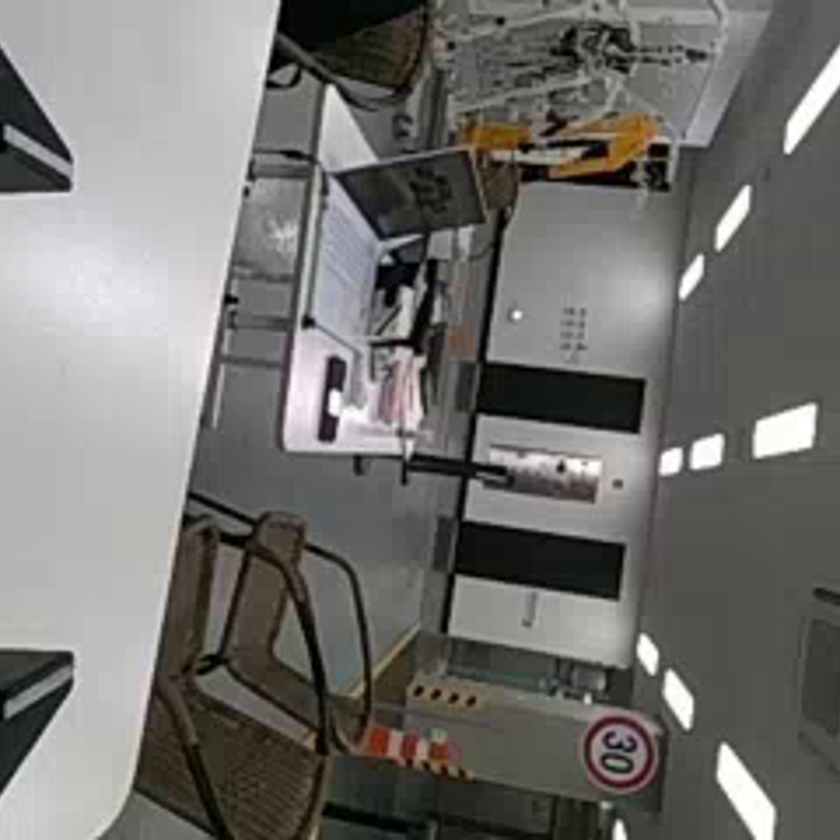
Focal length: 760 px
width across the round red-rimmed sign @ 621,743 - 43.0 centimeters
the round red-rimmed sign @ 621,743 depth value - 448.0 centimeters
